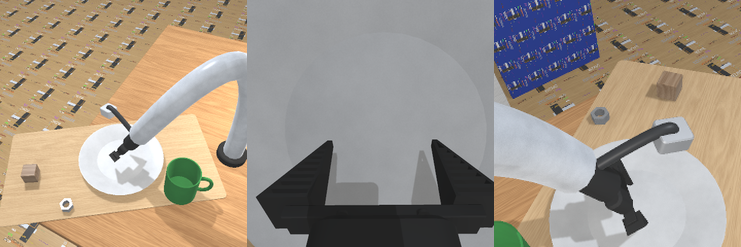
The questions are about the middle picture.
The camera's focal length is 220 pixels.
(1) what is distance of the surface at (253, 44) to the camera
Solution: about 15.2 cm
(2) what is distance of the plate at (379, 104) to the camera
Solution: about 16.2 cm
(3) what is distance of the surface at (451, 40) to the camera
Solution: about 14.5 cm
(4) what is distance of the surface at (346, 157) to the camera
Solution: about 17.3 cm
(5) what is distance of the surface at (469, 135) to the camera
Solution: about 15.9 cm
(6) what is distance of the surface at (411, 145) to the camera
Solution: about 16.6 cm
